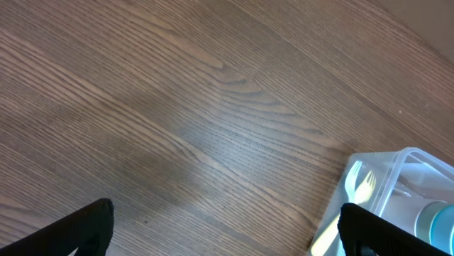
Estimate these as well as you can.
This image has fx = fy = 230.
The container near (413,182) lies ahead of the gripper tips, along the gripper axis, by 219 millimeters.
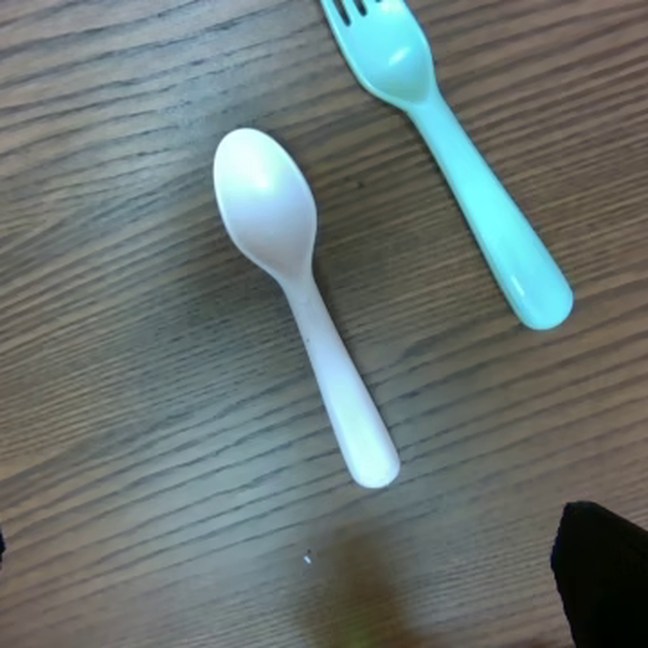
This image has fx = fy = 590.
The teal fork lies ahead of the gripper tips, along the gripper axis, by 140 millimeters.
